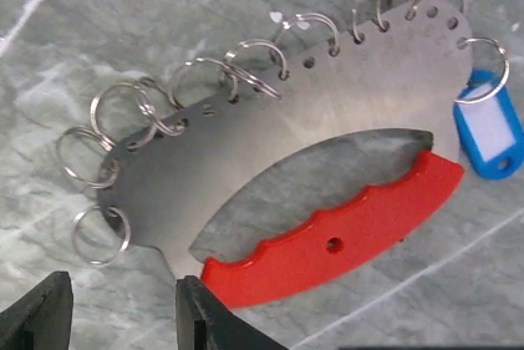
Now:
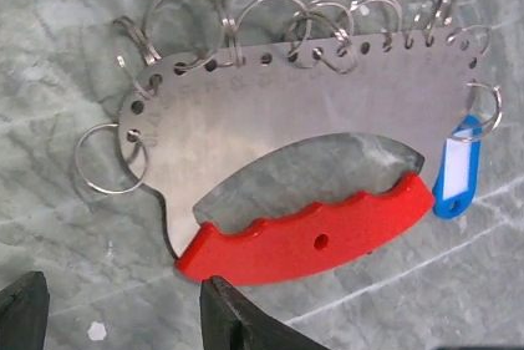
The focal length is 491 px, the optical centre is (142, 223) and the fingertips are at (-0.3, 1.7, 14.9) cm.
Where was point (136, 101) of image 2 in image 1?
[105, 184]
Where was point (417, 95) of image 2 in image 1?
[393, 79]
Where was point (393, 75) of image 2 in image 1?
[354, 72]
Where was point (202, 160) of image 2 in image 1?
[181, 209]
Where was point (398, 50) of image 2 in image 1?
[349, 49]
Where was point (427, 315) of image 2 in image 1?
[523, 282]
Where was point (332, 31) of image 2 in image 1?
[272, 59]
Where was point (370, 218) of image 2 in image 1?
[385, 208]
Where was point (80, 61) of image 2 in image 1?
[55, 169]
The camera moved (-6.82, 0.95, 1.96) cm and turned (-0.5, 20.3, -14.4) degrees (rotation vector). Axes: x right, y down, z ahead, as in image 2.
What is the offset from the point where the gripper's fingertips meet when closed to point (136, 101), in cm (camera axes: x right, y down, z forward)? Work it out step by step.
Match in image 1: (105, 184)
Lens distortion: small
With the camera's turn undone = (105, 184) rotated by (0.5, -20.3, 14.4) degrees = (-68, 144)
Shift in x = -68 − 136 = -204 px
Pixels from centre = -68 − 142 = -210 px
Depth = (focal length × move right − pixels from centre × move ahead) ÷ shift = (491 × (-6.82) − (-210) × 1.96) ÷ (-204) = (-3348.62 − (-411.6)) ÷ (-204) = -2937.02 ÷ (-204) = 14.4 cm
Right of the camera = (x − centre x) × depth ÷ focal length = (136 − 142) × 14.4 ÷ 491 = -0.2 cm
Down from the camera = (y − centre y) × depth ÷ focal length = (101 − 223) × 14.4 ÷ 491 = -3.6 cm
Offset = (right, down, depth) − fingertips = (-0.2, -3.6, 14.4) − (-0.3, 1.7, 14.9) = (0.1, -5.3, -0.5) cm
Between the fingers? no
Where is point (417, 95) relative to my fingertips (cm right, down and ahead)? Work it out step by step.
Match in image 1: (393, 79)
Lens distortion: small
With the camera's turn undone = (393, 79) rotated by (0.5, -20.3, 14.4) degrees = (226, 130)
Shift in x = 226 − 417 = -191 px
Pixels from centre = 226 − 142 = 84 px
Depth = (focal length × move right − pixels from centre × move ahead) ÷ shift = (491 × (-6.82) − 84 × 1.96) ÷ (-191) = (-3348.62 − 164.64) ÷ (-191) = -3513.26 ÷ (-191) = 18.4 cm
Right of the camera = (x − centre x) × depth ÷ focal length = (417 − 142) × 18.4 ÷ 491 = 10.3 cm
Down from the camera = (y − centre y) × depth ÷ focal length = (95 − 223) × 18.4 ÷ 491 = -4.8 cm
Offset = (right, down, depth) − fingertips = (10.3, -4.8, 18.4) − (-0.3, 1.7, 14.9) = (10.6, -6.5, 3.5) cm
Between the fingers? no
